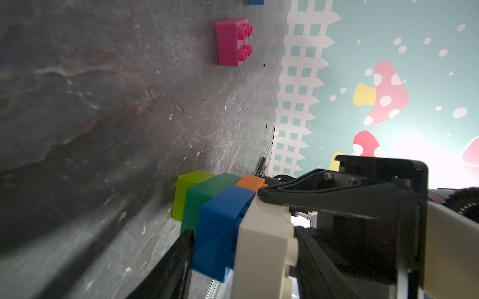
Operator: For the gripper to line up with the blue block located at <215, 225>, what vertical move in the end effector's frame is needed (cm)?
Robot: Up: 1.3 cm
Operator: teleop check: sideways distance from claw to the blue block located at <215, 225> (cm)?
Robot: Left: 1.4 cm
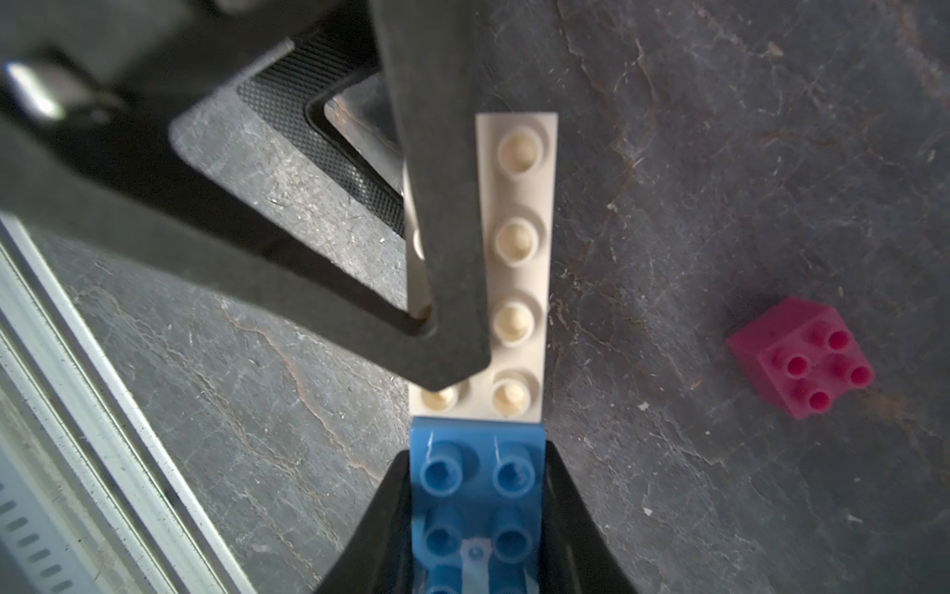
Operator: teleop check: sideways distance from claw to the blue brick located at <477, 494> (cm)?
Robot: Right: 0.2 cm
